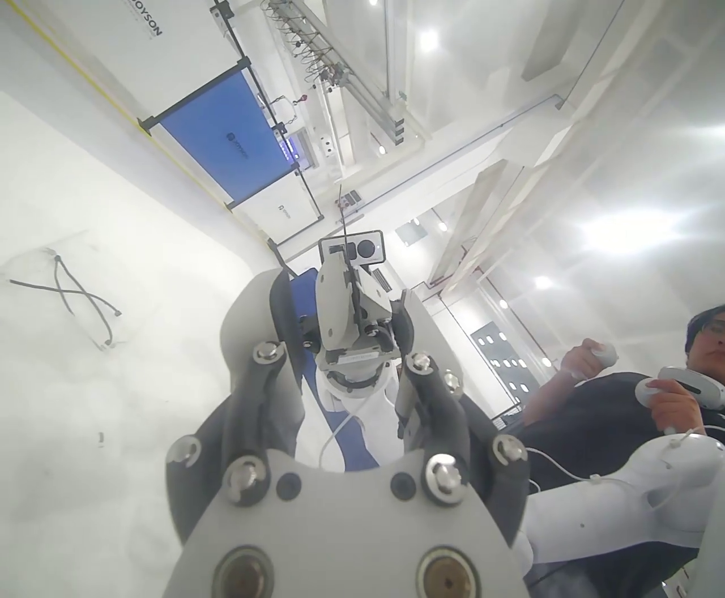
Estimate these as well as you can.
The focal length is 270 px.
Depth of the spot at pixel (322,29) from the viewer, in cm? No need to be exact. It's about 428 cm away.
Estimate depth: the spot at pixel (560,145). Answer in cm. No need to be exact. Around 456 cm.
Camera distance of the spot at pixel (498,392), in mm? The spot at pixel (498,392) sits about 6374 mm away.
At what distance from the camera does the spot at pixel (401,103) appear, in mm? 4690 mm.
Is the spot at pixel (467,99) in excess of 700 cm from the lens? No
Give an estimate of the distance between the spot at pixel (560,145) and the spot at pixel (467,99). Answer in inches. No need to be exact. I'd say 73 in.
